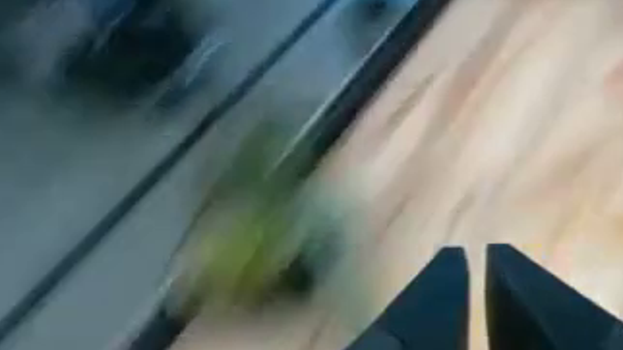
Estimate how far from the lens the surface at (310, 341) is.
17 in
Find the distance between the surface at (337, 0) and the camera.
104 in
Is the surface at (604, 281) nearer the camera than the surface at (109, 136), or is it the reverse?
the surface at (604, 281)
